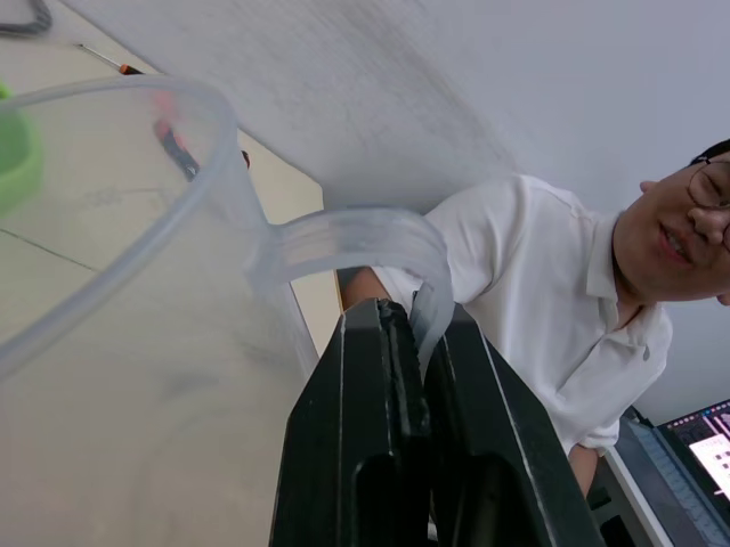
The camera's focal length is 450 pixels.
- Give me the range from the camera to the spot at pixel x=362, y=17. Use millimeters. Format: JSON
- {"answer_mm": 547}
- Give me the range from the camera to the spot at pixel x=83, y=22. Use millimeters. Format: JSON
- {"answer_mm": 508}
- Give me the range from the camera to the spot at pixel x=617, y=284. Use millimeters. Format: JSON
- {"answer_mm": 692}
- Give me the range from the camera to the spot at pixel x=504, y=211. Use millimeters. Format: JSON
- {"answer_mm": 647}
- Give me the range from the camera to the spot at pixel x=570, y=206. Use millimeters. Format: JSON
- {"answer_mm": 689}
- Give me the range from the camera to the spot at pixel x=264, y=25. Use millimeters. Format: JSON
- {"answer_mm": 531}
